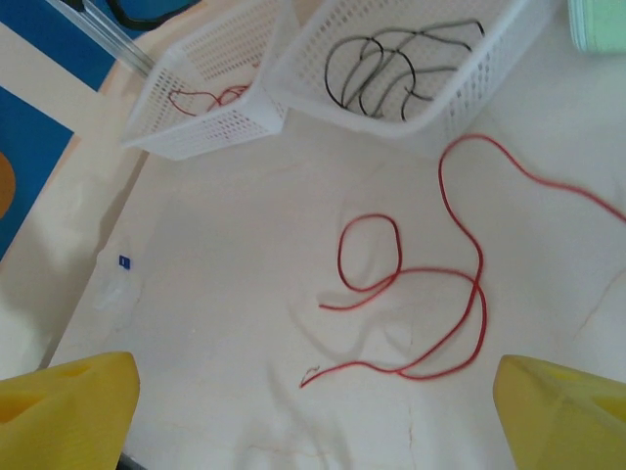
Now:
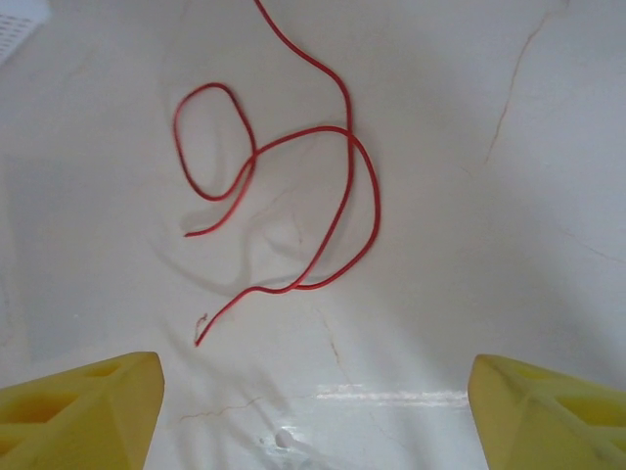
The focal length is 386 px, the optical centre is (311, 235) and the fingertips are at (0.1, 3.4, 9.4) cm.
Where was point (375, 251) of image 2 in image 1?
[469, 371]
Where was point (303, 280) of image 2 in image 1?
[405, 371]
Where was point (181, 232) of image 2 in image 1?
[316, 302]
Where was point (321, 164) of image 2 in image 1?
[446, 296]
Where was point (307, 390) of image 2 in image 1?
[374, 460]
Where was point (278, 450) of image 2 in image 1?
out of view
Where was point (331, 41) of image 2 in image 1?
[481, 222]
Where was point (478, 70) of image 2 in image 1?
[581, 277]
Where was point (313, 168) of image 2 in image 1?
[440, 297]
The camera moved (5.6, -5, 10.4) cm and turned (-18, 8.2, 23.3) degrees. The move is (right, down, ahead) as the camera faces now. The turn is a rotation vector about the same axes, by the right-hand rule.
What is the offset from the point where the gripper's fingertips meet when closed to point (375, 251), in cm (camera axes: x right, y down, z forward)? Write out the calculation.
Match in image 1: (469, 371)
Lens distortion: small
Corrected for the turn = (469, 371) rotated by (18, -8.2, -23.3) degrees = (418, 188)
Disparity in y = 188 - 251 = -63 px
Pixels from centre = 188 - 235 = -47 px
Depth = (focal length × move down - pixels from centre × move ahead) / disparity = (386 × (-5) - (-47) × 10.4) / (-63) = (-1930 - (-488.8)) / (-63) = -1441.2 / (-63) = 22.9 cm
Right of the camera = (x - centre x) × depth / focal length = (375 - 311) × 22.9 / 386 = 3.8 cm
Down from the camera = (y - centre y) × depth / focal length = (251 - 235) × 22.9 / 386 = 0.9 cm
Offset = (right, down, depth) - fingertips = (3.8, 0.9, 22.9) - (0.1, 3.4, 9.4) = (3.7, -2.5, 13.5) cm
Between the fingers? no
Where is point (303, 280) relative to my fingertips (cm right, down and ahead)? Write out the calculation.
Match in image 1: (405, 371)
Lens distortion: small
Corrected for the turn = (405, 371) rotated by (18, -8.2, -23.3) degrees = (365, 212)
Disparity in y = 212 - 280 = -68 px
Pixels from centre = 212 - 235 = -23 px
Depth = (focal length × move down - pixels from centre × move ahead) / disparity = (386 × (-5) - (-23) × 10.4) / (-68) = (-1930 - (-239.2)) / (-68) = -1690.8 / (-68) = 24.9 cm
Right of the camera = (x - centre x) × depth / focal length = (303 - 311) × 24.9 / 386 = -0.5 cm
Down from the camera = (y - centre y) × depth / focal length = (280 - 235) × 24.9 / 386 = 2.9 cm
Offset = (right, down, depth) - fingertips = (-0.5, 2.9, 24.9) - (0.1, 3.4, 9.4) = (-0.6, -0.5, 15.5) cm
Between the fingers? no
